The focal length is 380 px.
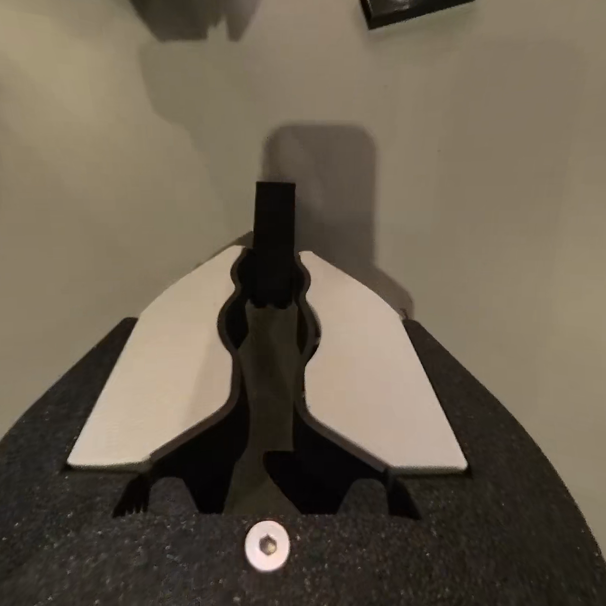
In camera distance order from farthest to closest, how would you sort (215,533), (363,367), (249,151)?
(249,151)
(363,367)
(215,533)

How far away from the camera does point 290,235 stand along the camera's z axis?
14.2cm

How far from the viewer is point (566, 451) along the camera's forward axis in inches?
6.50

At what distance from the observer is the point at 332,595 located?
0.048 meters

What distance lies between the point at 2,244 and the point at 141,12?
0.387 ft

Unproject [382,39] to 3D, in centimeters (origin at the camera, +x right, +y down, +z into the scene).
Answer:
(3.4, -11.6, 16.4)

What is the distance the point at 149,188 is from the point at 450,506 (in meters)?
0.151

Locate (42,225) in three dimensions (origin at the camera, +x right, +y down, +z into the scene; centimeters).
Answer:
(-11.1, -3.4, 15.1)

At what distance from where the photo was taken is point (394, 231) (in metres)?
0.162

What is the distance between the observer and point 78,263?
5.96 inches

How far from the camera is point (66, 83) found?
15.3 cm

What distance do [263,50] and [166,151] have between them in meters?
0.062

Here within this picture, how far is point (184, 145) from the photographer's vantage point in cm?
15.6

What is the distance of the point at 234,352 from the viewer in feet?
0.328

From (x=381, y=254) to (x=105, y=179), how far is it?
0.121m

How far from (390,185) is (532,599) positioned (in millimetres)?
142

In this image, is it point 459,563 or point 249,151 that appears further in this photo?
point 249,151

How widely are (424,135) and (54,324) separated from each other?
17.5 cm

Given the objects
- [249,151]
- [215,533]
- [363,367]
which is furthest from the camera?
[249,151]

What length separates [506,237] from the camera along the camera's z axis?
0.166 meters

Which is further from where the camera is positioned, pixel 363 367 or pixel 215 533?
pixel 363 367

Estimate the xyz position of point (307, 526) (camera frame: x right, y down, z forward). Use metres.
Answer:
(0.000, 0.030, 0.054)
